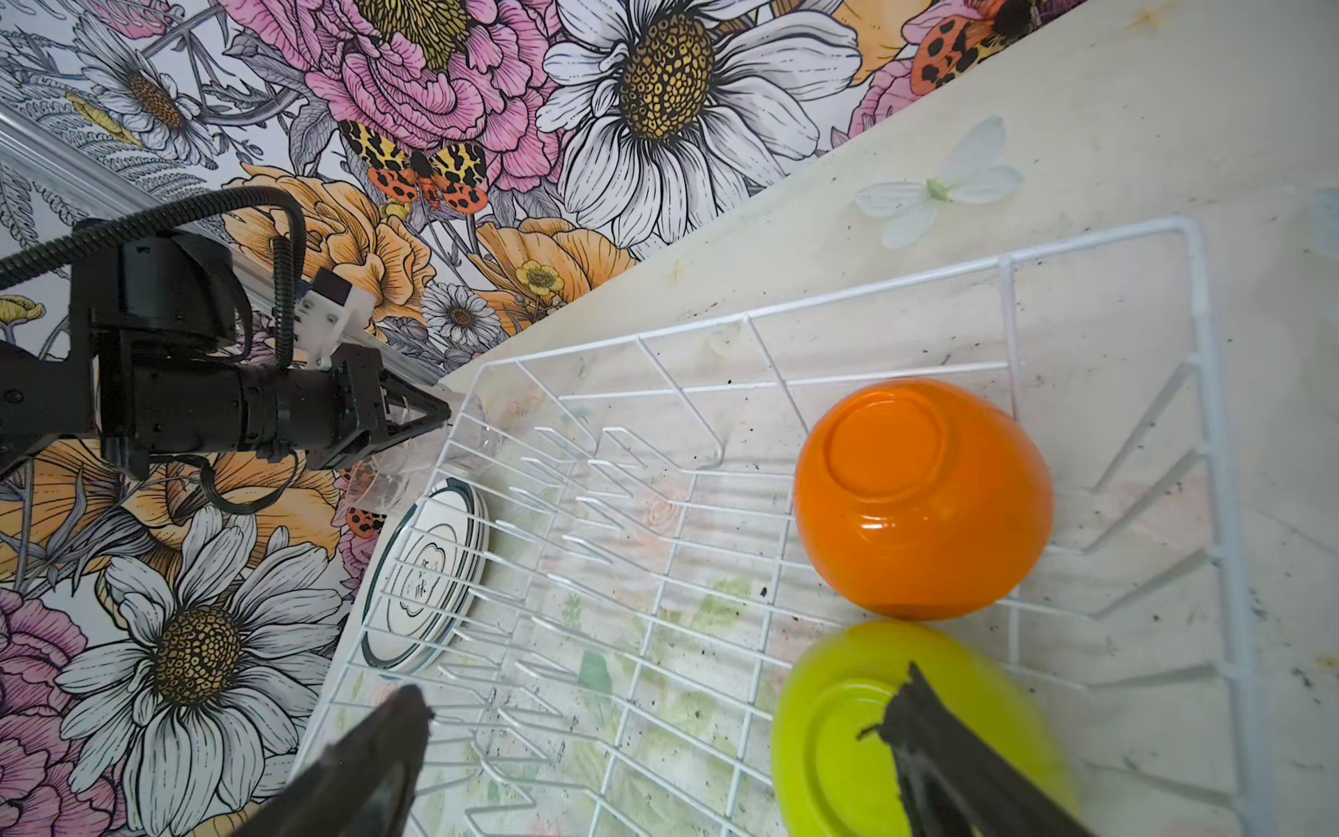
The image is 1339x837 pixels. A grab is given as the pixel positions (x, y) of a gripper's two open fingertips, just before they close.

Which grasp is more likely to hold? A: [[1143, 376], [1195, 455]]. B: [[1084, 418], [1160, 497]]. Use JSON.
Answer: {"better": "A", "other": "blocked"}

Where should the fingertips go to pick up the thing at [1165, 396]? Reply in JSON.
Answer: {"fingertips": [[1112, 415], [1181, 439]]}

